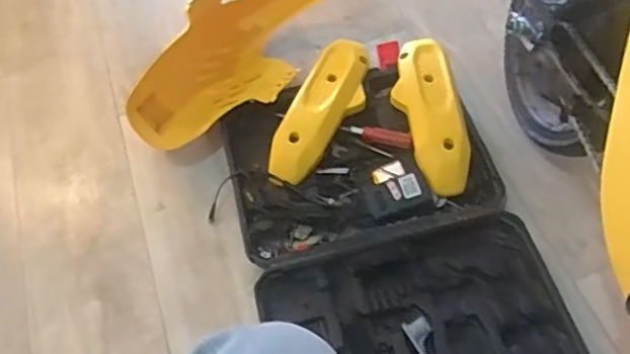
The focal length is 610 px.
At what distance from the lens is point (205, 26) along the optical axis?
1030 millimetres

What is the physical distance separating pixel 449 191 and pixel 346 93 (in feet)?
0.780

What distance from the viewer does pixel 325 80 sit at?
103.6cm

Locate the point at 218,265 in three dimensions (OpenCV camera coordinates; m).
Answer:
(-0.152, 0.139, 0.952)

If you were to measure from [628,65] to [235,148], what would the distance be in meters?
0.659

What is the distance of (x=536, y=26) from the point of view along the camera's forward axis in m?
0.849

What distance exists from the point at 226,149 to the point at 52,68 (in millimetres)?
420

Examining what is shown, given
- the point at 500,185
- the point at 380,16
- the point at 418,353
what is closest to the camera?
the point at 418,353

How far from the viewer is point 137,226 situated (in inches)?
39.88

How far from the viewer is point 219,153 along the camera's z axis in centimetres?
107.7

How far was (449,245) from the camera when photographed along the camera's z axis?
904 mm

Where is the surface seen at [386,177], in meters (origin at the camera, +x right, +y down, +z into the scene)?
(0.114, 0.001, 0.969)

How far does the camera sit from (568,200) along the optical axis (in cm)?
100.4

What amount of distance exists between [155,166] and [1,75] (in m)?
0.405

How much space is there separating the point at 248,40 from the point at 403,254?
1.897 ft

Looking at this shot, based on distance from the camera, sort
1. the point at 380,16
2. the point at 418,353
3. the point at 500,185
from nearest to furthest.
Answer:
the point at 418,353 → the point at 500,185 → the point at 380,16

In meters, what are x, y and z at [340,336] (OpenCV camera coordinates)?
(0.037, 0.226, 0.858)

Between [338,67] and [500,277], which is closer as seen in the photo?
[500,277]

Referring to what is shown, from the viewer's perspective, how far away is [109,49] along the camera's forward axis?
1222mm

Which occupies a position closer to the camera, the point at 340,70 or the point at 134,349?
the point at 134,349

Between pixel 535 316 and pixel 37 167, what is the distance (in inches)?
33.72

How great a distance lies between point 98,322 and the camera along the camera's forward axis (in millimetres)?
929

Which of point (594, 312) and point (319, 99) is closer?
point (594, 312)
